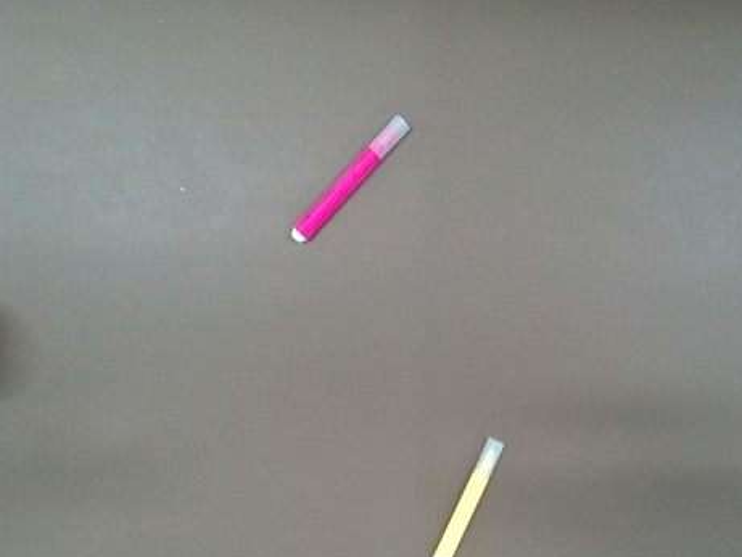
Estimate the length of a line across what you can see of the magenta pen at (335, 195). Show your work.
Real size ≈ 13.3 cm
Edges: (296, 239), (403, 121)
Size in the image = √((403 − 296)² + (239 − 121)²) = 159 px
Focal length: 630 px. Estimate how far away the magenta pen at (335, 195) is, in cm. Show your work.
Depth = focal length × real size / size in the image = 630 × 13.3 / 159 = 52.7 cm
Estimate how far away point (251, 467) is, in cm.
57.1
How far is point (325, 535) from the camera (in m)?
0.58
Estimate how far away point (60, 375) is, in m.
0.56
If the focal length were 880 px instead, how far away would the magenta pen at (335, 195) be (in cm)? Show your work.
Depth = focal length × real size / size in the image = 880 × 13.3 / 159 = 73.6 cm
